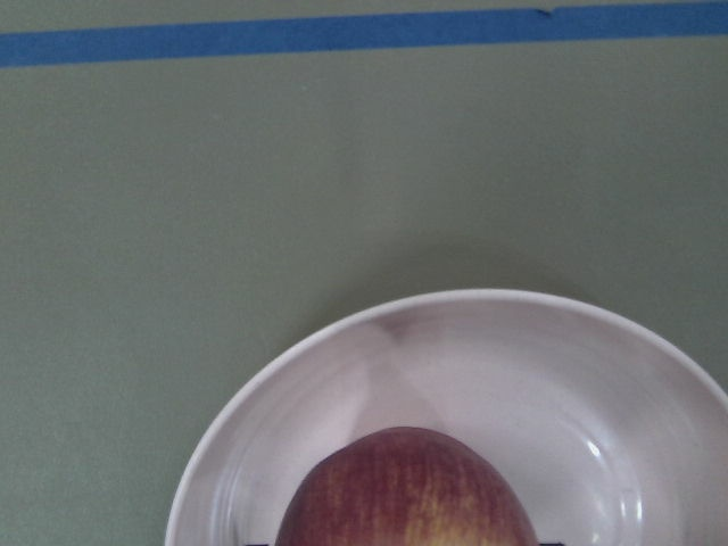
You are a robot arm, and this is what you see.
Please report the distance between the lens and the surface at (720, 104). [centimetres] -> 17.0 cm
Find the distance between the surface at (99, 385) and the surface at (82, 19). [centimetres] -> 12.3 cm
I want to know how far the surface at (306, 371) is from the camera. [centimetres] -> 16.7 cm
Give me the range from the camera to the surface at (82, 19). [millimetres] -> 165 mm
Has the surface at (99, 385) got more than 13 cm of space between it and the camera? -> yes
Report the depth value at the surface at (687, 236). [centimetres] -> 17.8 cm
